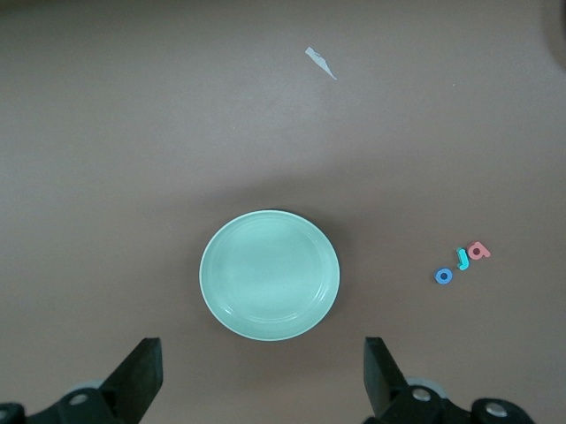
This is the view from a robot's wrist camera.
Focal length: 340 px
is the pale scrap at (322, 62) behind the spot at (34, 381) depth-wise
nope
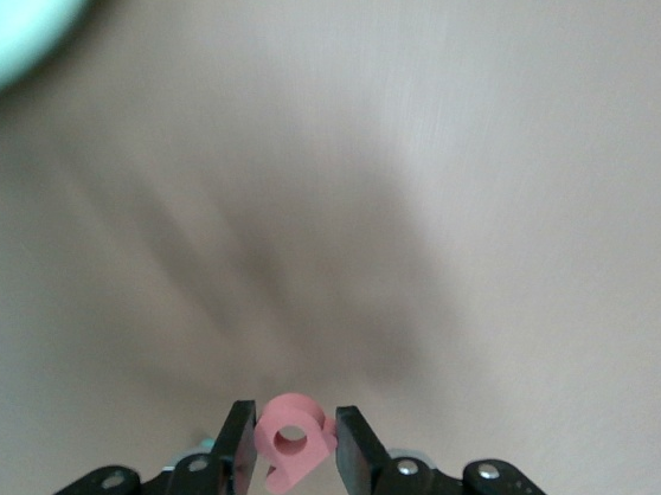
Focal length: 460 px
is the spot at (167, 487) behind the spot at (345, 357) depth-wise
nope
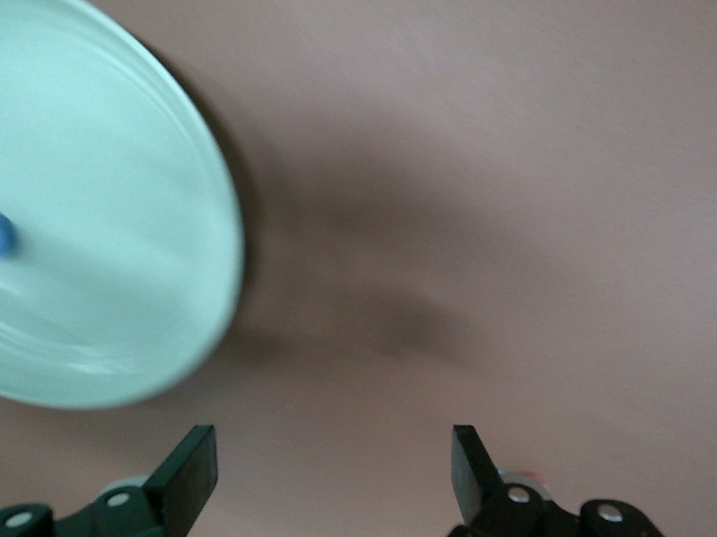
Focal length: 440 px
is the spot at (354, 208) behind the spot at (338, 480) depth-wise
nope
